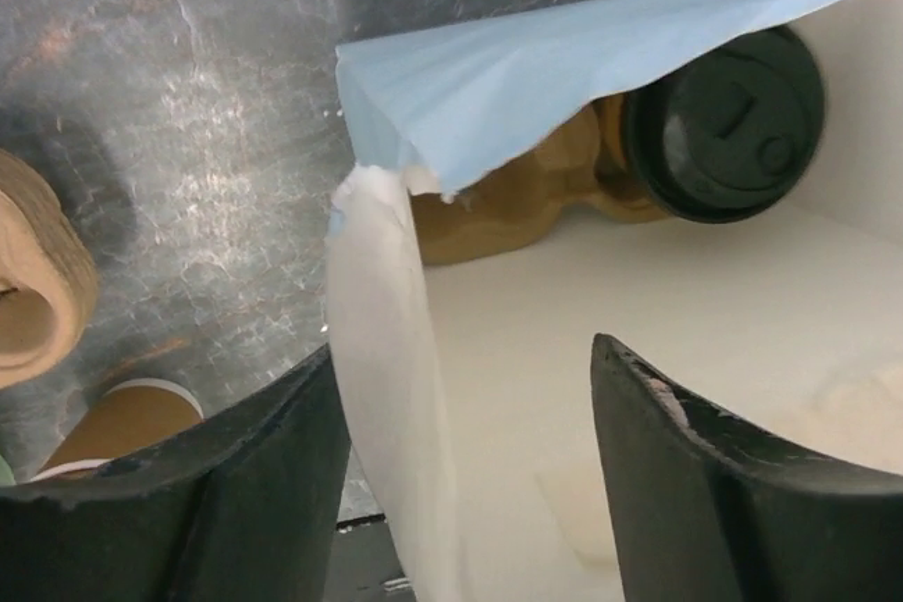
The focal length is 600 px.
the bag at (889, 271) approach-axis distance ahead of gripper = 7 cm
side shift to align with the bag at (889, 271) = right 16 cm
